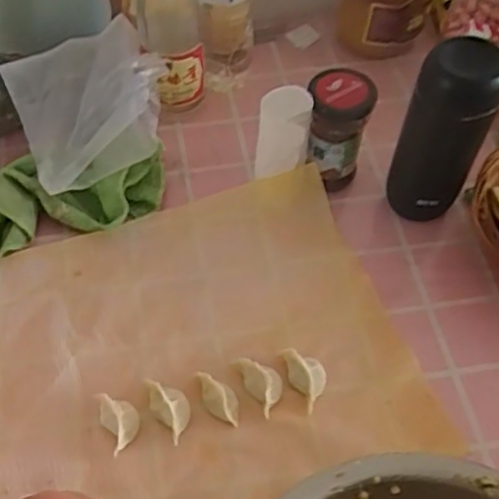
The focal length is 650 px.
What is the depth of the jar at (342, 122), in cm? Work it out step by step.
Opposite edges: (340, 67), (339, 191)
Physical span ≈ 12.5 cm
Span in pixels = sqrt((340 - 339)^2 + (191 - 67)^2) = 124 px
Distance = focal length * physical span / span in pixels = 650 * 12.5 / 124 = 65.5 cm
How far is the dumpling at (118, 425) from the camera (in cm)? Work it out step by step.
Opposite edges: (98, 394), (123, 450)
Physical span ≈ 5.2 cm
Span in pixels = sqrt((123 - 98)^2 + (450 - 394)^2) = 61 px
Distance = focal length * physical span / span in pixels = 650 * 5.2 / 61 = 55.4 cm
